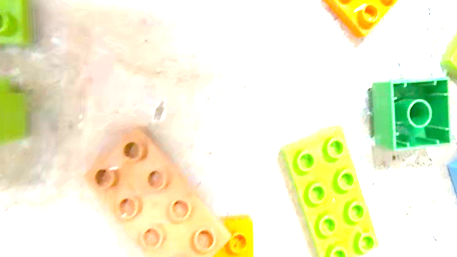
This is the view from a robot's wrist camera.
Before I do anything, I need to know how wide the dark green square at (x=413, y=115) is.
Approx. 3.8 centimetres

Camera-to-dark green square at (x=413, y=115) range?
Approx. 18.6 centimetres

